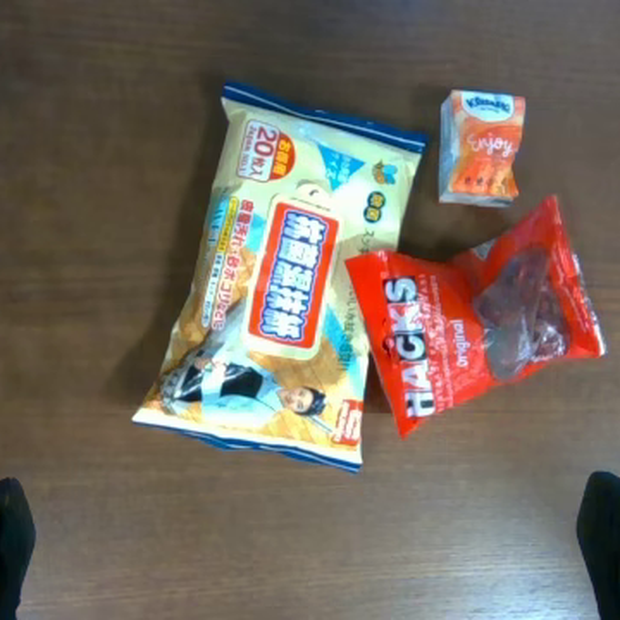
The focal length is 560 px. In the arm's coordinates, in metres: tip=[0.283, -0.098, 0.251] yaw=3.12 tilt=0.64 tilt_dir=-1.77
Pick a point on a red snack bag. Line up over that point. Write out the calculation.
Red snack bag: pixel (474, 319)
Going straight down, the gripper lands at: (255, 438)
Error right in the image ≈ 0.132 m
Error up in the image ≈ 0.072 m
Image right, in the arm's axes = (cos(yaw), sin(yaw)) = (cos(3.12), sin(3.12)) = (-1.000, 0.022)
Image up, in the arm's axes = (-sin(yaw), cos(yaw)) = (-0.022, -1.000)
Move = error right · image right + error up · image up = 0.132 · (-1.000, 0.022) + 0.072 · (-0.022, -1.000) = (-0.134, -0.069) m
Goal = tip + move = (0.283, -0.098) + (-0.134, -0.069) = (0.149, -0.167) m
Distance to move = √((-0.134)² + (-0.069)²) = 0.151 m
Lined up already (within 0.02 m)? 0.151 ≥ 0.02, so no
